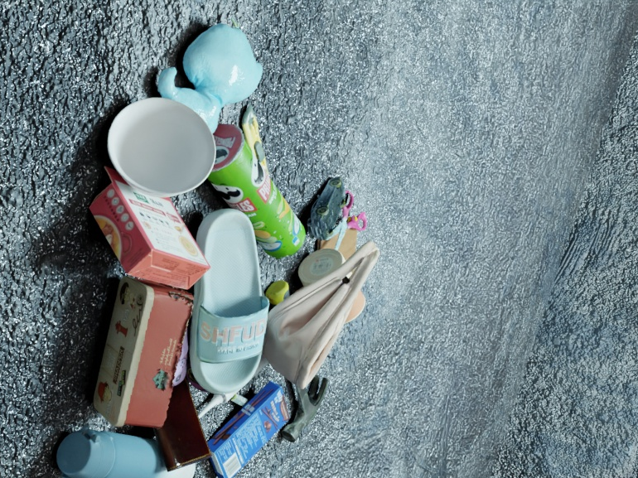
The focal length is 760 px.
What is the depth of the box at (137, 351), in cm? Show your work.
Edge pixels: (154, 285), (120, 426)
Actual size ≈ 17.4 cm
Size in the image = √((154 − 120)² + (426 − 285)²) = 145 px
Distance = focal length × actual size / size in the image = 760 × 17.4 / 145 = 91.2 cm
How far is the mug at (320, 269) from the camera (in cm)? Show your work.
Edge pixels: (305, 257), (364, 307)
Actual size ≈ 12.7 cm
Size in the image = √((364 − 305)² + (307 − 257)²) = 77 px
Distance = focal length × actual size / size in the image = 760 × 12.7 / 77 = 125.4 cm
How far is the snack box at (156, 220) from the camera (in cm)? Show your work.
Edge pixels: (107, 166), (182, 289)
Actual size ≈ 16.4 cm
Size in the image = √((182 − 107)² + (289 − 166)²) = 144 px
Distance = focal length × actual size / size in the image = 760 × 16.4 / 144 = 86.6 cm
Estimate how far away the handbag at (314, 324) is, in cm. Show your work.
Edge pixels: (371, 241), (291, 382)
Actual size ≈ 24.0 cm
Size in the image = √((371 − 291)² + (382 − 241)²) = 162 px
Distance = focal length × actual size / size in the image = 760 × 24.0 / 162 = 112.6 cm
